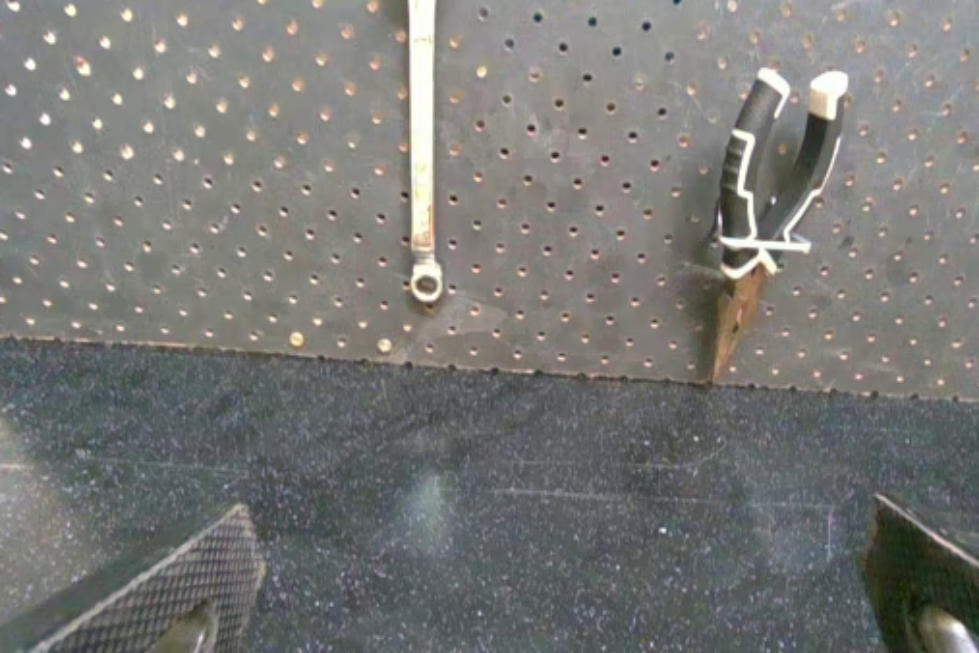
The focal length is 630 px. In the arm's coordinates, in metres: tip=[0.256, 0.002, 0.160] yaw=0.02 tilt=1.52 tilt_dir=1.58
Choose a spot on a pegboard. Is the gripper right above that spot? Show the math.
Pegboard: at (174, 93)
Going straight down, the gripper lands: below the image
Gap right in the image ≈ -0.203 m
Gap up in the image ≈ 0.245 m
Image right, in the arm's axes = (cos(yaw), sin(yaw)) = (cos(0.02), sin(0.02)) = (1.000, 0.020)
Image up, in the arm's axes = (-sin(yaw), cos(yaw)) = (-0.020, 1.000)
Move = gap right · image right + gap up · image up = -0.203 · (1.000, 0.020) + 0.245 · (-0.020, 1.000) = (-0.208, 0.241) m
New position = tip + move = (0.256, 0.002) + (-0.208, 0.241) = (0.048, 0.243) m
Distance to move = √((-0.208)² + 0.241²) = 0.318 m
Lined up (within 0.02 m)? 0.318 ≥ 0.02, so no
